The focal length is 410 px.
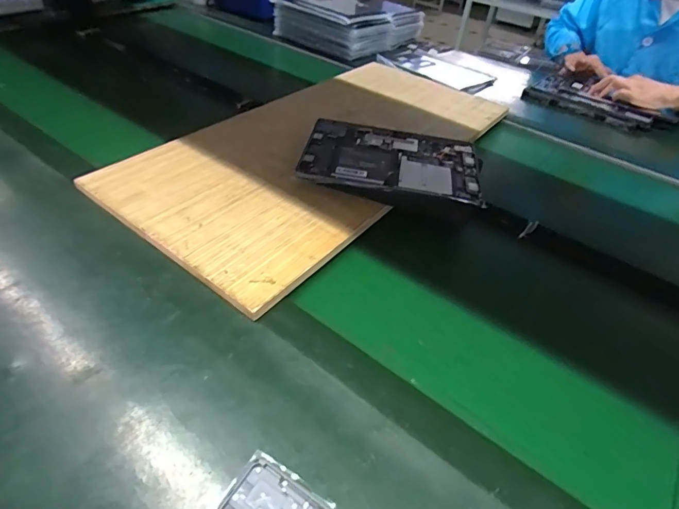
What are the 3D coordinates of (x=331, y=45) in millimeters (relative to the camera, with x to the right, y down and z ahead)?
(-21, -542, 1072)

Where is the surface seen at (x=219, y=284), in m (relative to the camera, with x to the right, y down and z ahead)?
(-0.129, 0.032, 0.443)

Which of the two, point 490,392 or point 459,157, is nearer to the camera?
point 490,392

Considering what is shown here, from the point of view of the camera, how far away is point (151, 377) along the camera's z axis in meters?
0.385

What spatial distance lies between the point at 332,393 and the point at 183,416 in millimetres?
131

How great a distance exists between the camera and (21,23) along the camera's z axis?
1127 mm

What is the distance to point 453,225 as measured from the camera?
0.597 metres

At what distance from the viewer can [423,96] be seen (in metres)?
0.847

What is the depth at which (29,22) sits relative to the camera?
1.110 m

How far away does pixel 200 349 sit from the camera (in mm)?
405

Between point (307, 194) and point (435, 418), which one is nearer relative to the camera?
point (435, 418)

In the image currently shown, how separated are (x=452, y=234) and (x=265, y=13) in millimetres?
860

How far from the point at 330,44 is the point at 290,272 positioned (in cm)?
82.8

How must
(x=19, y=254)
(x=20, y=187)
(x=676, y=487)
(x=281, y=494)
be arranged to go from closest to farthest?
(x=281, y=494) → (x=676, y=487) → (x=19, y=254) → (x=20, y=187)

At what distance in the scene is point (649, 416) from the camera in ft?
1.289

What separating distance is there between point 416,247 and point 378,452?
0.330 meters

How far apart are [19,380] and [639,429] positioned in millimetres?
566

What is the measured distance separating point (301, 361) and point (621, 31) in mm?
1163

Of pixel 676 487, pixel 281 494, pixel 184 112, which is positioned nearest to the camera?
pixel 281 494

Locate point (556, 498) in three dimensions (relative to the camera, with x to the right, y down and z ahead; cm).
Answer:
(17.1, 19.2, 32.6)

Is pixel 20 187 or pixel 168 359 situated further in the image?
pixel 20 187

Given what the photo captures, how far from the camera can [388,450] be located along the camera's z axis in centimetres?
34.7

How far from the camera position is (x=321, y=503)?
0.296 metres
